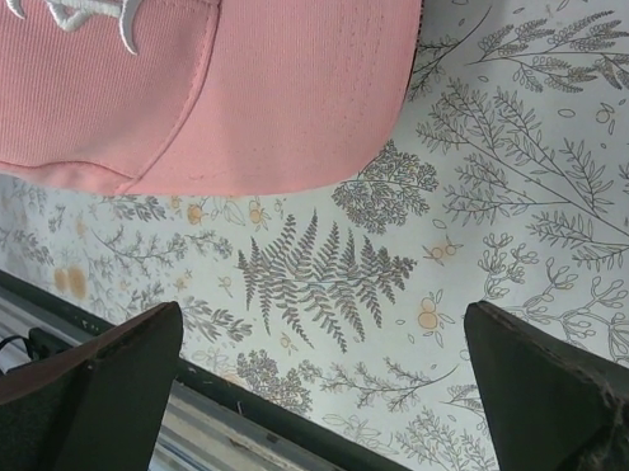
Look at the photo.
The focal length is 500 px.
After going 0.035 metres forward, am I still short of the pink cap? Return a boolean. true
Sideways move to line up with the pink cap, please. Just about 0.081 metres to the left.
